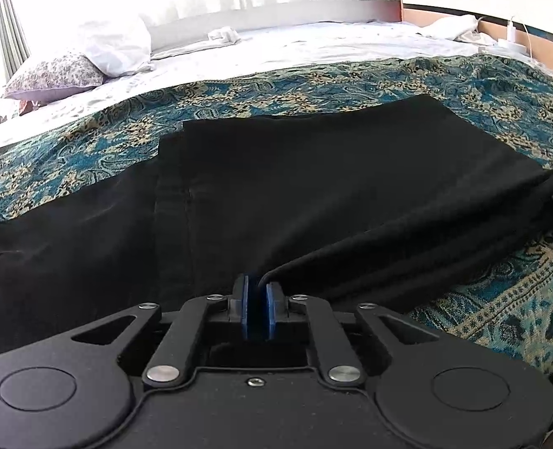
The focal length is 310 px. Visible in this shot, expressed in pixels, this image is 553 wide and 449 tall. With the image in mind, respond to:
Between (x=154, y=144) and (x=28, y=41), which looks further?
(x=28, y=41)

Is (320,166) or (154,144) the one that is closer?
(320,166)

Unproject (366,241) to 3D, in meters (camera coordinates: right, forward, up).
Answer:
(0.050, 0.168, -0.010)

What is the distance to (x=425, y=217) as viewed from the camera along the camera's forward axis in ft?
0.57

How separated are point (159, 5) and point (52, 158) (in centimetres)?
140.7

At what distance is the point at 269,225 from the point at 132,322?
0.14 metres

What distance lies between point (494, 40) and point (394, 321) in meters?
1.30

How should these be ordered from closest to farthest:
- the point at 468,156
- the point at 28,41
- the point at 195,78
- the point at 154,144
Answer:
the point at 468,156
the point at 154,144
the point at 195,78
the point at 28,41

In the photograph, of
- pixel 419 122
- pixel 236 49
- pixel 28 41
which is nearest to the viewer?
pixel 419 122

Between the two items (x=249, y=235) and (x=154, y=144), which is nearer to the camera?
(x=249, y=235)

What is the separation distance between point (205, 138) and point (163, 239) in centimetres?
11.7

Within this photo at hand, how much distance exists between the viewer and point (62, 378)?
1.93 inches

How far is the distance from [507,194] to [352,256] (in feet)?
0.44

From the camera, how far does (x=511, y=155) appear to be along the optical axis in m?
0.24

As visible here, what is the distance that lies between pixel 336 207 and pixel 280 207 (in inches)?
1.56

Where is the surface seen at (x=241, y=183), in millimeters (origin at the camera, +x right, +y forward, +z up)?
(-28, 244, 33)

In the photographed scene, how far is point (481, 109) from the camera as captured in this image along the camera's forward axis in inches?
14.85

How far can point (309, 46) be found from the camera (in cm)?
86.1

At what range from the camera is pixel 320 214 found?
0.687ft

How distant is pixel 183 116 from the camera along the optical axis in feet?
1.40

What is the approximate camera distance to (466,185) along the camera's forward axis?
20.5cm

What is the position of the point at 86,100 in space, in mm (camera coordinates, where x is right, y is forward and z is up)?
(-509, 671, 330)

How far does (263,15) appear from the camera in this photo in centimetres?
143.1
